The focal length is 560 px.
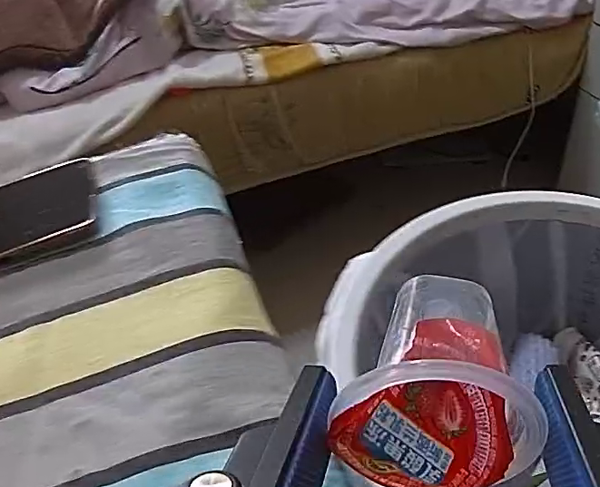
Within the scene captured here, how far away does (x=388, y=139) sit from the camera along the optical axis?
85.9cm

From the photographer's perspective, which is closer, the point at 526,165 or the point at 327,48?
the point at 327,48

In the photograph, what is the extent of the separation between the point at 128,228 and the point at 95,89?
48.6cm

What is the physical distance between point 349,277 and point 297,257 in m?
0.730

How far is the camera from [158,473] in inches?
8.17

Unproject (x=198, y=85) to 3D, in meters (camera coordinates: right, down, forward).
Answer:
(-0.144, -0.209, 0.732)

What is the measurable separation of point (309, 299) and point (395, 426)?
83.8 cm

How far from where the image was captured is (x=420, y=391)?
102 mm

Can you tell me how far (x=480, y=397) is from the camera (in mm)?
99

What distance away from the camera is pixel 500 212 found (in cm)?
31.6

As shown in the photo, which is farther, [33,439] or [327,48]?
[327,48]

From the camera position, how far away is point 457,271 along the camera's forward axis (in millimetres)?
326

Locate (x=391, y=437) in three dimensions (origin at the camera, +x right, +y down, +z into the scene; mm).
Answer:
(16, 37, 102)

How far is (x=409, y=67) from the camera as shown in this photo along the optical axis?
0.805 m

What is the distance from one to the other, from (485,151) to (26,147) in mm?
890

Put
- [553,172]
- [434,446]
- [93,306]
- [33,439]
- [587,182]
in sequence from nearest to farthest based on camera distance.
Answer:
[434,446]
[33,439]
[93,306]
[587,182]
[553,172]

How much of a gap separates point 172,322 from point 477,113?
76.3cm

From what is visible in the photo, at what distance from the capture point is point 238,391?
0.236 m

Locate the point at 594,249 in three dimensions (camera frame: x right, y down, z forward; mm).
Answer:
(183, 5, 317)

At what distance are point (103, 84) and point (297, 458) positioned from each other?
74.3cm

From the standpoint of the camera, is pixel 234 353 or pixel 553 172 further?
pixel 553 172

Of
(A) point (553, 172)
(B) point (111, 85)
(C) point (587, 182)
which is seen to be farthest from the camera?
(A) point (553, 172)

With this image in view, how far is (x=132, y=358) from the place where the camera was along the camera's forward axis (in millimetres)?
254
